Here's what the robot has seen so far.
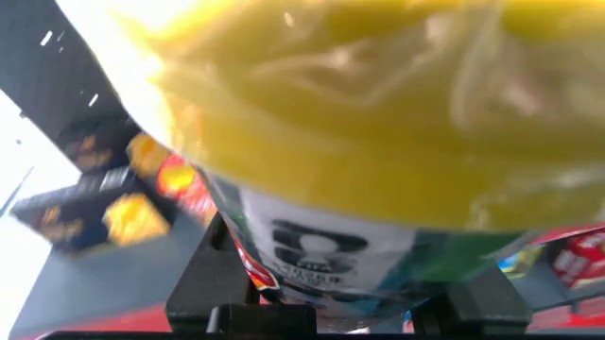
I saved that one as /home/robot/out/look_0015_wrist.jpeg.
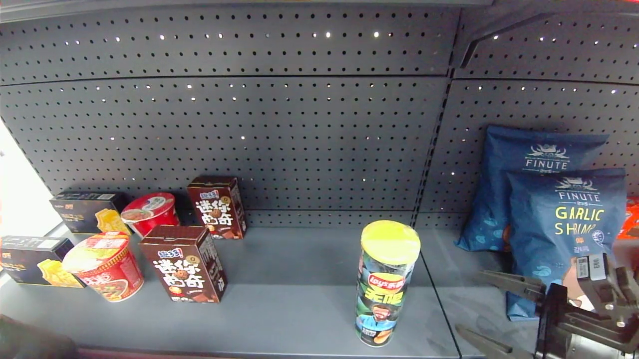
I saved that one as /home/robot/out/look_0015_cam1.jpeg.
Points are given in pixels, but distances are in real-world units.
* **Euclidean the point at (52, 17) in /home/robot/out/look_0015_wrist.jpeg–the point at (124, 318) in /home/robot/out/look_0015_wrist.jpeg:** 15.0 inches
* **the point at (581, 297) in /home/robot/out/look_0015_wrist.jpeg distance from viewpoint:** 24.6 inches
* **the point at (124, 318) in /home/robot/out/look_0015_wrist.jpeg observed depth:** 14.0 inches
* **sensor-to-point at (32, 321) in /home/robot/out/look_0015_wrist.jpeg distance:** 14.5 inches
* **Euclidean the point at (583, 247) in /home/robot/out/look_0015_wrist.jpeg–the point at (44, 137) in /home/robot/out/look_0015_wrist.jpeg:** 39.5 inches
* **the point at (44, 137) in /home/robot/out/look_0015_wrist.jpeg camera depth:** 19.5 inches
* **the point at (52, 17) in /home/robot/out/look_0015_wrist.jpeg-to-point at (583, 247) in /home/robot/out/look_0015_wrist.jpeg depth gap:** 9.1 inches
